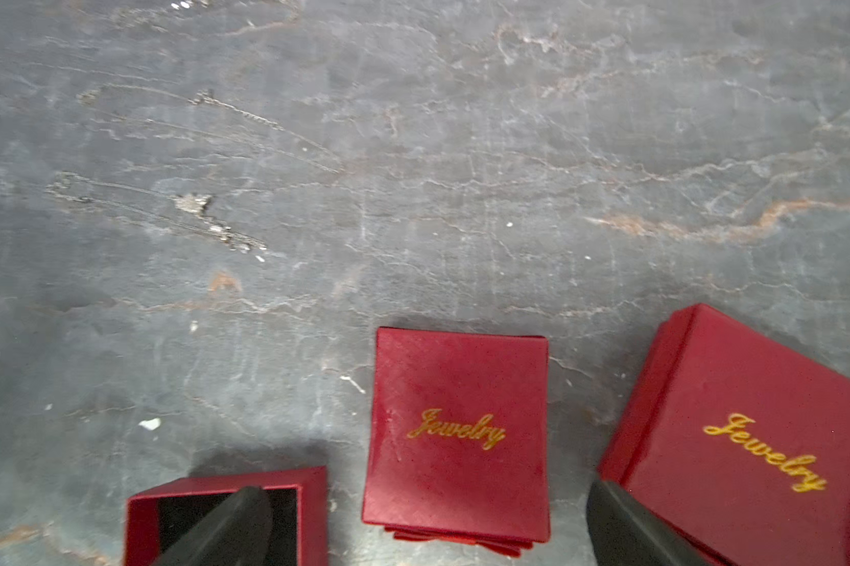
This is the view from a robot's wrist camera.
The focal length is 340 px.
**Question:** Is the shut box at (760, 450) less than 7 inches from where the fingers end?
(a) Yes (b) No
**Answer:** (a) Yes

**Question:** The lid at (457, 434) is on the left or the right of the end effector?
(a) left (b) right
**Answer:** (b) right

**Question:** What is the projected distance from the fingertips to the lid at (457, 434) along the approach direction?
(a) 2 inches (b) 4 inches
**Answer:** (a) 2 inches

